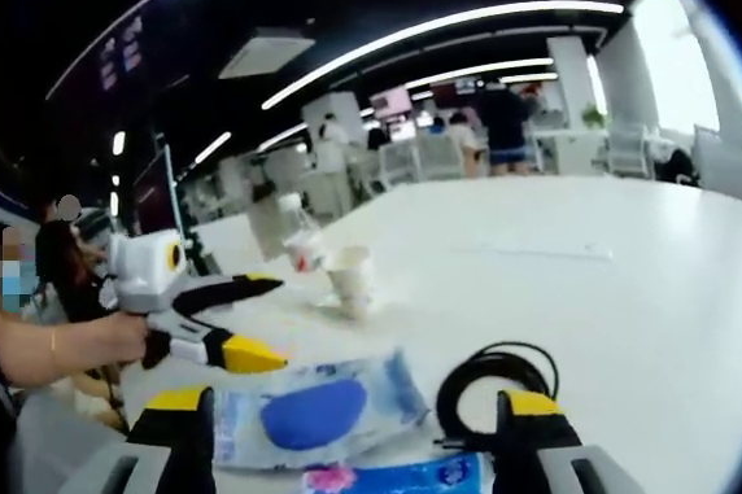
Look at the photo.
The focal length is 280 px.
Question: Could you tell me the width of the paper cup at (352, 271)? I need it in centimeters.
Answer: I'd estimate 5.2 cm.

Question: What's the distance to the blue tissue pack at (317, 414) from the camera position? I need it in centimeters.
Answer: 23.0 cm from the camera.

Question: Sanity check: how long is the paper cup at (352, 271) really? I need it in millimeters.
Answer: 94 mm.

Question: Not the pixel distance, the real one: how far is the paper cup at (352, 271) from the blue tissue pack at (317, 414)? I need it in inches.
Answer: Looks like 6.8 in.

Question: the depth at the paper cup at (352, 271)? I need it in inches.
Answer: It's 13.2 in away.

